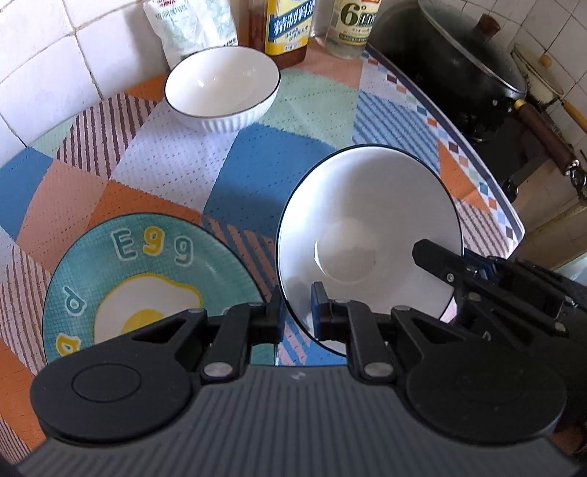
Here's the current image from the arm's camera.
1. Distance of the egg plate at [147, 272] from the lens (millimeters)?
193
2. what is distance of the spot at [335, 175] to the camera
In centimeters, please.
15.5
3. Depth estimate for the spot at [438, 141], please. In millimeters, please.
319
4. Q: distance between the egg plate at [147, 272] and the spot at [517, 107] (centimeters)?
48.0
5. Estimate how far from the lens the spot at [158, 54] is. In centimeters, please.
27.3
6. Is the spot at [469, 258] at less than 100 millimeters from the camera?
no
